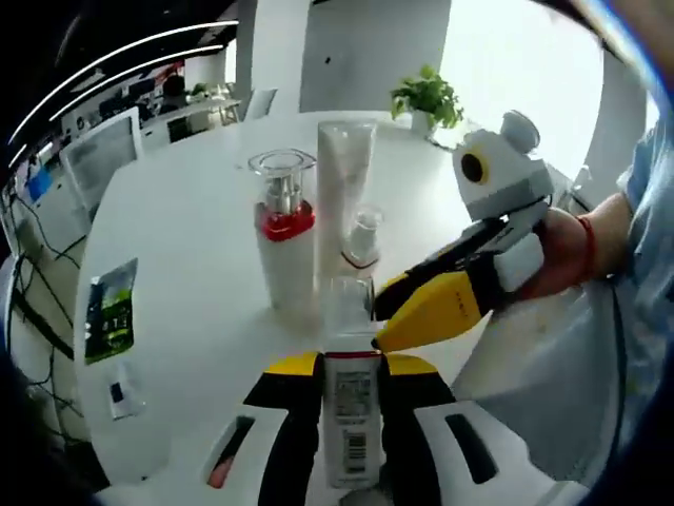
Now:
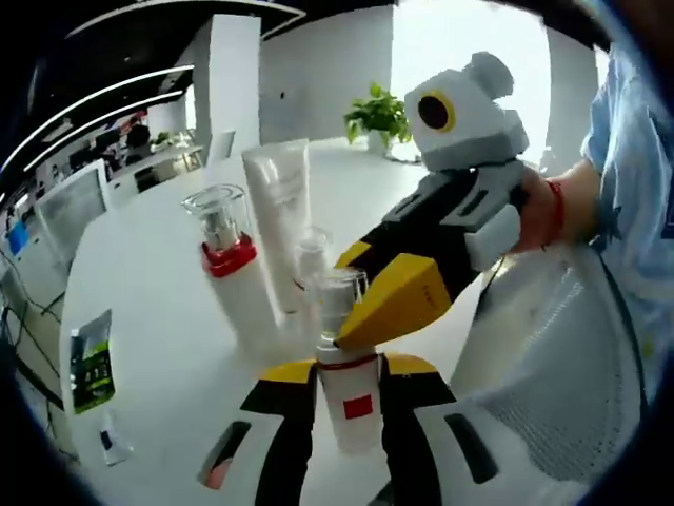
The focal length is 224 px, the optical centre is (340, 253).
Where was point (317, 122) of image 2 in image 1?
[361, 92]
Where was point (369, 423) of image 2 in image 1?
hidden
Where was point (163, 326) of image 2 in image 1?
[192, 278]
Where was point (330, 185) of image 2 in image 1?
[371, 158]
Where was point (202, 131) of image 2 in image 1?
[242, 86]
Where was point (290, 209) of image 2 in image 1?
[350, 183]
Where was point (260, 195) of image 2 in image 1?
[330, 167]
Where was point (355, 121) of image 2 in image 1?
[401, 98]
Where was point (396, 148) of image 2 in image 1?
[439, 132]
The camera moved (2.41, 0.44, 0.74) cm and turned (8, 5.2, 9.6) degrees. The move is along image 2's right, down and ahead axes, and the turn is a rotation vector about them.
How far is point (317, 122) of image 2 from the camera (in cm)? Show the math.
Same point in image 1: (361, 92)
Lens distortion: too large to triangulate
Depth ≈ 278.7 cm
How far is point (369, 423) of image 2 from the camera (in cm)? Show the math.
Same point in image 1: hidden, so can't triangulate
Depth ≈ 8.8 cm
